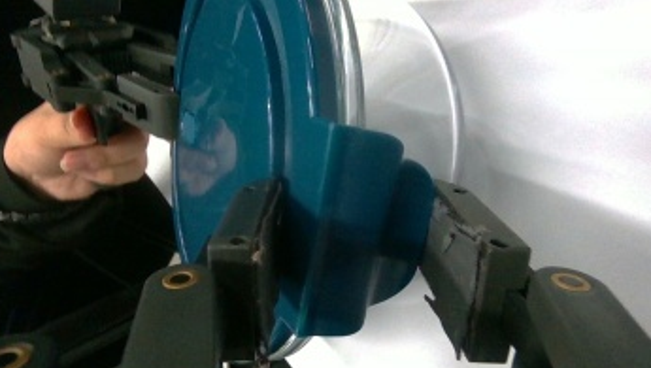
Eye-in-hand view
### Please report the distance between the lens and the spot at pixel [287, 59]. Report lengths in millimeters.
The depth is 97 mm.

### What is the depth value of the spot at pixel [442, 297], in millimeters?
The spot at pixel [442, 297] sits about 87 mm away.

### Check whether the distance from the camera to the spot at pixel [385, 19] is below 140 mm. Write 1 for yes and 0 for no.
0

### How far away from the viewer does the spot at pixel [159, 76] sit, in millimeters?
Maybe 252 mm.

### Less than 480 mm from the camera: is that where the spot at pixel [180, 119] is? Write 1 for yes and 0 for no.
1

